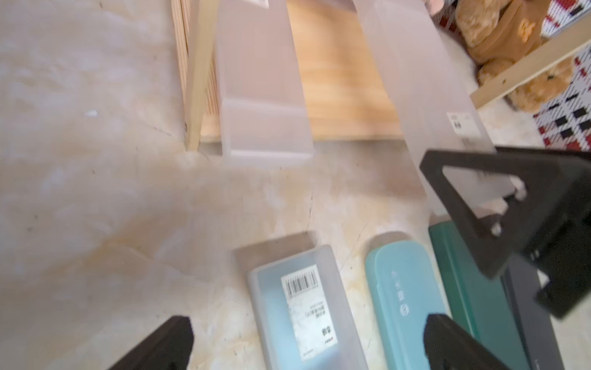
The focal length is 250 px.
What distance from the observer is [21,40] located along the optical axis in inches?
7.65

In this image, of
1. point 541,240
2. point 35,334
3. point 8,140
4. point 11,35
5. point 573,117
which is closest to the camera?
point 541,240

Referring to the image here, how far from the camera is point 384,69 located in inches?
8.23

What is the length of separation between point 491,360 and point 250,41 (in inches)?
9.41

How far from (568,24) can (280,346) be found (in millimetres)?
888

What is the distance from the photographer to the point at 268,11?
0.787ft

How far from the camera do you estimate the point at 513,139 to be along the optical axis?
0.491 meters

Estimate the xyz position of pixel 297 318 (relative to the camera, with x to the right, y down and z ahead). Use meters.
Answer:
(0.002, 0.091, 0.184)

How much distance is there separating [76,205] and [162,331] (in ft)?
0.456

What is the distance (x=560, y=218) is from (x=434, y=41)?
0.177 meters

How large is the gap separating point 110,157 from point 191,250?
8.7cm

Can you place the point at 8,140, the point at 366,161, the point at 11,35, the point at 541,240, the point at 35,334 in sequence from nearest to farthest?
the point at 541,240
the point at 35,334
the point at 8,140
the point at 11,35
the point at 366,161

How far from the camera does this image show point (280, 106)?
0.210 meters

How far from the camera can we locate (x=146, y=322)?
17.0 cm

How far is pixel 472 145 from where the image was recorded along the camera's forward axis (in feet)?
0.585

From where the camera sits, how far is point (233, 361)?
0.596ft

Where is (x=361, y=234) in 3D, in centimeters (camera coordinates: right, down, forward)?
(7.1, 4.9, 26.4)

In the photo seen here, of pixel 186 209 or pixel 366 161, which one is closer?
pixel 186 209

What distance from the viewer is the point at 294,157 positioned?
0.202m

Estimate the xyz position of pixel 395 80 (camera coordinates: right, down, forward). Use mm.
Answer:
(81, -78, 199)

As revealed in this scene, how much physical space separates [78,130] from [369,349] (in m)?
0.286

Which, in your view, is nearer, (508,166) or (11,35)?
(508,166)
